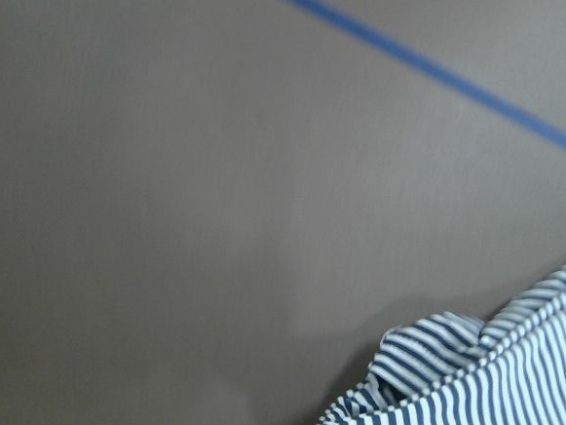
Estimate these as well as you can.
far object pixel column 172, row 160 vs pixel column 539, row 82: pixel column 539, row 82
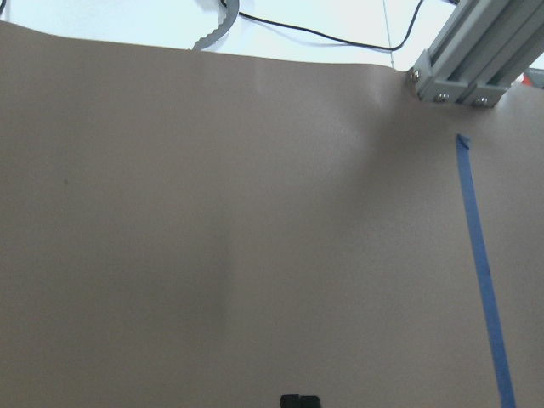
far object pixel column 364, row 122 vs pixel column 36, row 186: pixel column 364, row 122
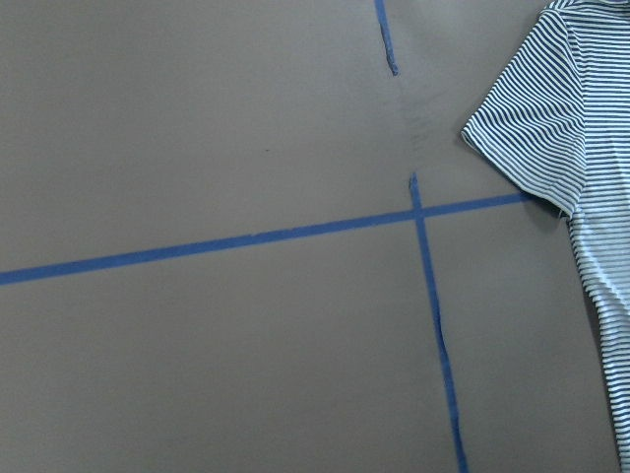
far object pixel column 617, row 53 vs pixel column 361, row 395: pixel column 617, row 53
